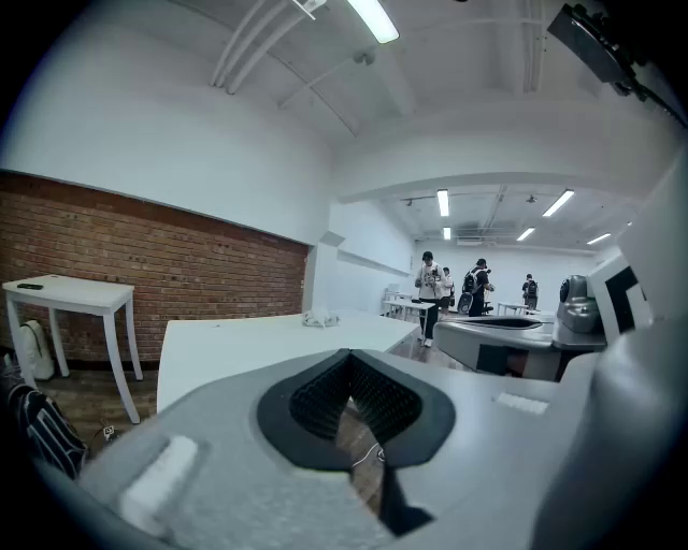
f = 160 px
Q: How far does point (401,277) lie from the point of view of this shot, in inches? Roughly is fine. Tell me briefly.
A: From where the picture was taken, point (401,277) is about 219 in away.
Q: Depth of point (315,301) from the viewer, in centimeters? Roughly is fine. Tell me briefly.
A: The range from the camera to point (315,301) is 212 cm.
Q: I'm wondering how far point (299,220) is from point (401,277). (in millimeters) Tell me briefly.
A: Measured point to point, point (401,277) and point (299,220) are 4547 mm apart.
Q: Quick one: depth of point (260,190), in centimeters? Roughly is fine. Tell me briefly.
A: Measured from the camera, point (260,190) is 145 cm away.
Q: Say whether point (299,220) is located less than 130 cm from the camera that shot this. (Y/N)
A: N
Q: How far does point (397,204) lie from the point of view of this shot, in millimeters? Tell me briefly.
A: In this image, the depth of point (397,204) is roughly 3922 mm.
